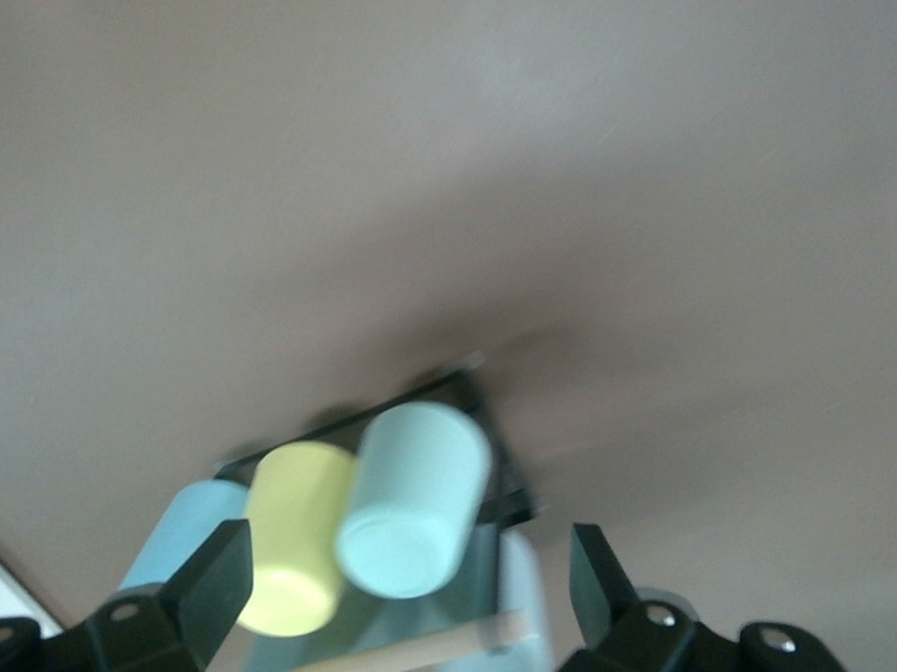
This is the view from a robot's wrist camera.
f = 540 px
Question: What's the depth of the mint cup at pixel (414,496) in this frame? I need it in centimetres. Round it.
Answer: The depth is 26 centimetres.

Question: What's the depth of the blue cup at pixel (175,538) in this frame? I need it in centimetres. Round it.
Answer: The depth is 32 centimetres.

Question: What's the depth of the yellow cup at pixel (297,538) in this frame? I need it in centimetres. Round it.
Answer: The depth is 28 centimetres.

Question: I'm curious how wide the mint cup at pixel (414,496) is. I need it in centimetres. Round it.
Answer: Approximately 7 centimetres.

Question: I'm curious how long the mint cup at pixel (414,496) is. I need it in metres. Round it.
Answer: 0.10 metres, roughly.

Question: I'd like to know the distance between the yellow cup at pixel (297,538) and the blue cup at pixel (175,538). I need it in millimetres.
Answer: 92 millimetres

